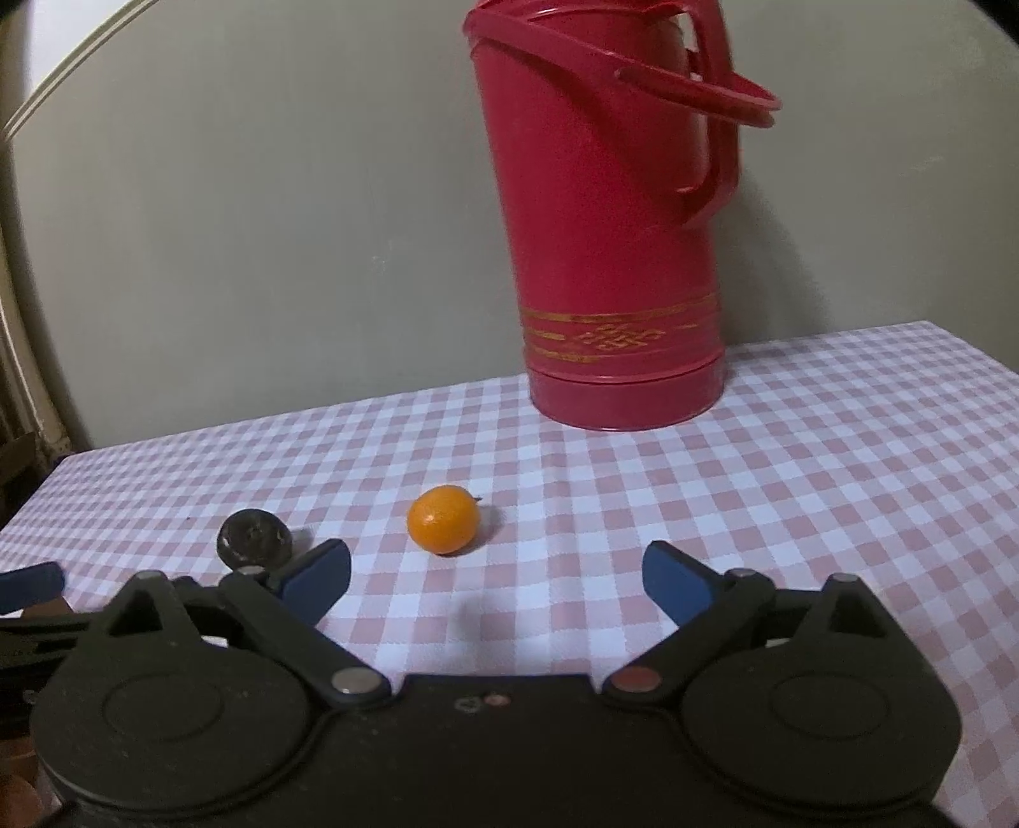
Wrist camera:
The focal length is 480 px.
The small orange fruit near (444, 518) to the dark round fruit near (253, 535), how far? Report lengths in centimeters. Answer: about 10.4 cm
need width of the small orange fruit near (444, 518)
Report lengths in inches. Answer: about 1.4 in
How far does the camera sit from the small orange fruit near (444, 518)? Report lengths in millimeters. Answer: about 214 mm
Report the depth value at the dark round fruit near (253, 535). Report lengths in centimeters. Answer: about 22.0 cm
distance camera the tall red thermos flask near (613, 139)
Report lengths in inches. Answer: about 8.3 in
